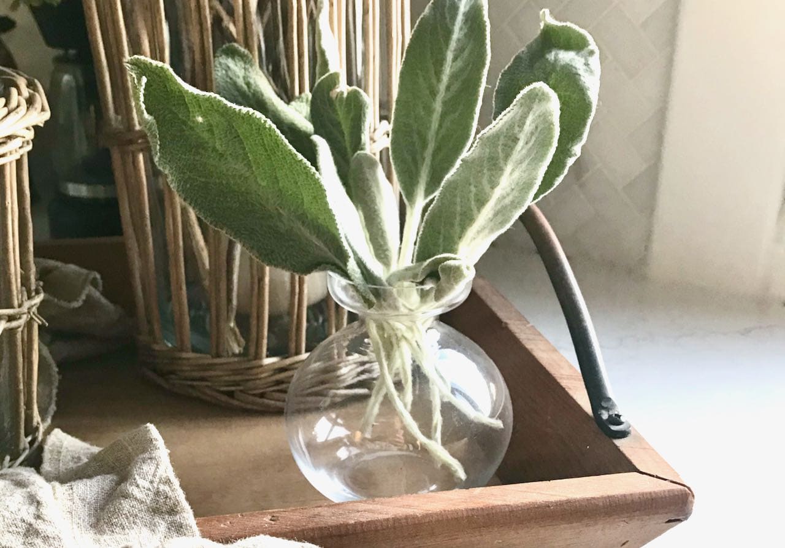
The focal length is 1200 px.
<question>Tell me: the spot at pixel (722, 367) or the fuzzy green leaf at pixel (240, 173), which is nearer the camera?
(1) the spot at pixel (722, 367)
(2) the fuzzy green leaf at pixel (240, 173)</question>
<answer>(2) the fuzzy green leaf at pixel (240, 173)</answer>
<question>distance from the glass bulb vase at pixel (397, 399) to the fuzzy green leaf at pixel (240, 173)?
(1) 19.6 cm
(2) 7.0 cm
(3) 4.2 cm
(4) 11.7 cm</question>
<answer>(4) 11.7 cm</answer>
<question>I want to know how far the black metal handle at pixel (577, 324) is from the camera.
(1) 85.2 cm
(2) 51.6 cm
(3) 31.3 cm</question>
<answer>(2) 51.6 cm</answer>
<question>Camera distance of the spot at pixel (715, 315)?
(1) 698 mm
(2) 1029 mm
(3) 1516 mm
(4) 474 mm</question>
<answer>(1) 698 mm</answer>
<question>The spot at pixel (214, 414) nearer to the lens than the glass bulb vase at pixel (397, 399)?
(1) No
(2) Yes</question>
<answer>(1) No</answer>
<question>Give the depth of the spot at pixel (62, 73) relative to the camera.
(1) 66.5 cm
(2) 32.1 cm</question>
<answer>(1) 66.5 cm</answer>
